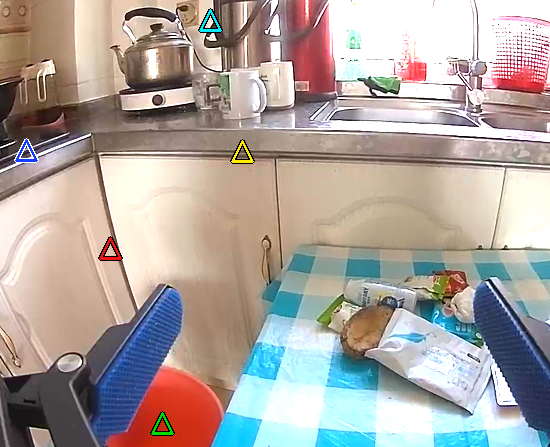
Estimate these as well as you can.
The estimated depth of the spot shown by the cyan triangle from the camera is 102.6cm.
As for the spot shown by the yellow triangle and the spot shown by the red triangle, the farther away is the spot shown by the red triangle.
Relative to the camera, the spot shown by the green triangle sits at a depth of 52.3cm.
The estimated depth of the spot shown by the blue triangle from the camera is 55.1cm.
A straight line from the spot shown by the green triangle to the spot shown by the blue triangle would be 53.5cm long.
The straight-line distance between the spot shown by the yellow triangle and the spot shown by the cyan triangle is 67.8cm.
